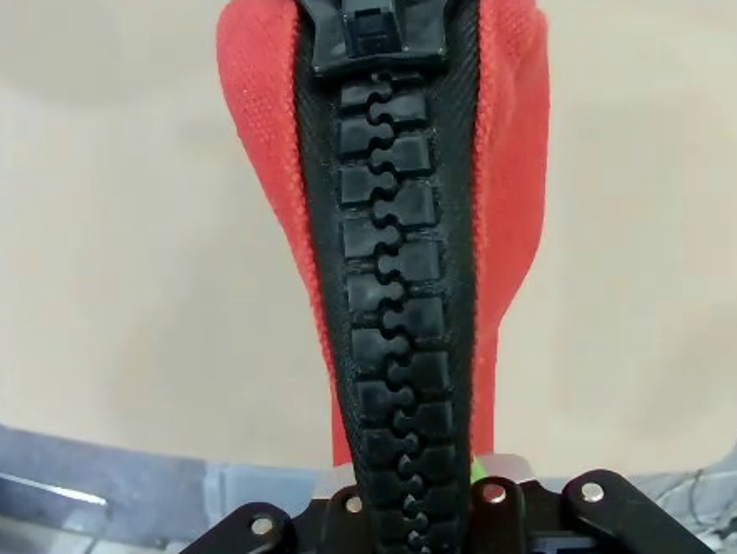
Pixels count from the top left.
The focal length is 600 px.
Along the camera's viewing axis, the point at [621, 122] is 353 millimetres out.
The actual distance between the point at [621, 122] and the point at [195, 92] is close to 262 millimetres.
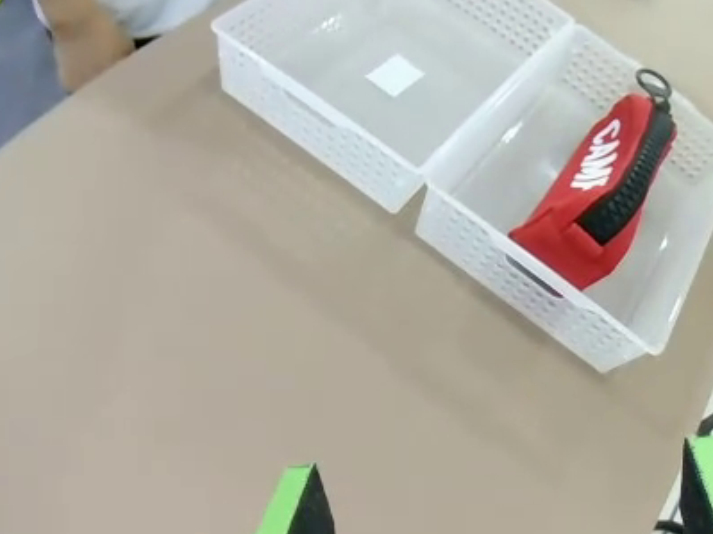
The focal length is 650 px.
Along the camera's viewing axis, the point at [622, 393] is 486 millimetres out.
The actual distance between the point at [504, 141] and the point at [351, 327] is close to 246 millimetres.
